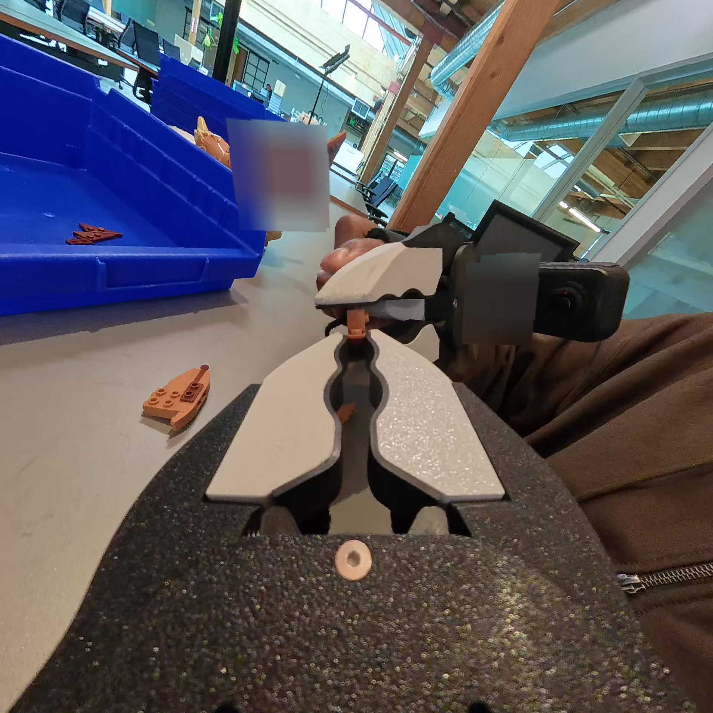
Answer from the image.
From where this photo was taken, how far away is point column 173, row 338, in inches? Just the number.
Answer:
9.1
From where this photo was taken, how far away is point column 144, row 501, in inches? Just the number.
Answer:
2.5
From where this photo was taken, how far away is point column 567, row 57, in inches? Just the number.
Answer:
122.5
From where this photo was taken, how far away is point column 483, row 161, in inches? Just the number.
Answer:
159.9
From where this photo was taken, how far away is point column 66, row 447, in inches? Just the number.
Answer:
5.7
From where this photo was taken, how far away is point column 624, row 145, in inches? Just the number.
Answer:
130.1
